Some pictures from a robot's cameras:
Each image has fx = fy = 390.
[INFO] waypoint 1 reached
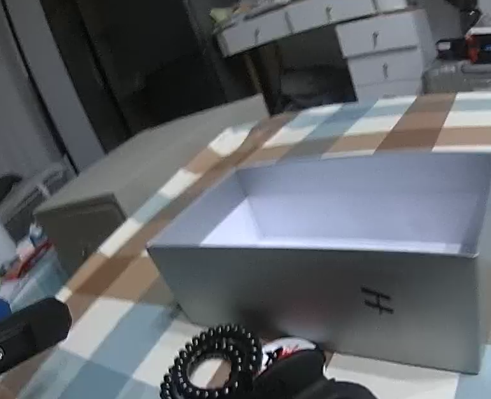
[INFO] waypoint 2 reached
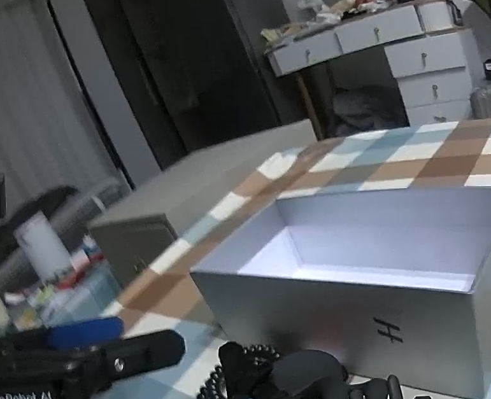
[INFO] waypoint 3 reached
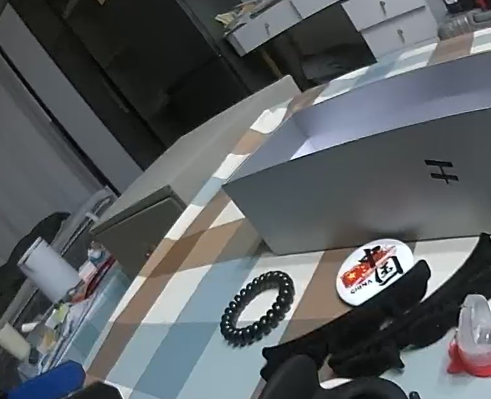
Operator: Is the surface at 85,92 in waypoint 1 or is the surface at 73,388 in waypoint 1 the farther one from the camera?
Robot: The surface at 85,92 in waypoint 1.
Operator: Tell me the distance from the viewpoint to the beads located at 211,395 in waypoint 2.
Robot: About 206 mm.
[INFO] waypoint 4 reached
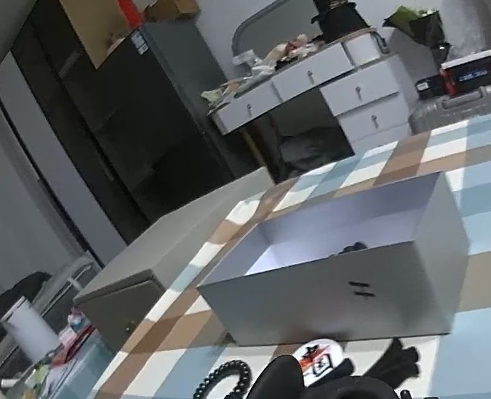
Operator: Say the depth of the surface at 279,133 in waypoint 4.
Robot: About 2442 mm.
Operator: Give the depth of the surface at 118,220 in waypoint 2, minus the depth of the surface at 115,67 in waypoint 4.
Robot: -1550 mm.
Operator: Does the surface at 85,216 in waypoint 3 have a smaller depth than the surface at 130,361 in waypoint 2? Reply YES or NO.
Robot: NO.
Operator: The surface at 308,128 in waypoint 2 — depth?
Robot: About 747 mm.
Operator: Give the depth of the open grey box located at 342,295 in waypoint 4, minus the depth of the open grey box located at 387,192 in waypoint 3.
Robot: 37 mm.
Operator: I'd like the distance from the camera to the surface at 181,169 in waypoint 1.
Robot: About 586 mm.
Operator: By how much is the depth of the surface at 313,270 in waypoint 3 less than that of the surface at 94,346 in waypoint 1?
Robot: 53 mm.
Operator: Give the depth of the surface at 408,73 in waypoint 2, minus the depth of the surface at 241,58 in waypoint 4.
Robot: -442 mm.
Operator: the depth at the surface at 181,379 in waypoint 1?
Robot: About 185 mm.
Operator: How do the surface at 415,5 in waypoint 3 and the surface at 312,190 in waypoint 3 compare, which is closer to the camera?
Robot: The surface at 312,190 in waypoint 3.
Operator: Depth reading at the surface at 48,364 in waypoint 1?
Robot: About 290 mm.
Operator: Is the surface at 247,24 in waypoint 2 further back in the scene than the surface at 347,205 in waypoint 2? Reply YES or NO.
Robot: YES.
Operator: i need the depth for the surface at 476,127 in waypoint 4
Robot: About 507 mm.
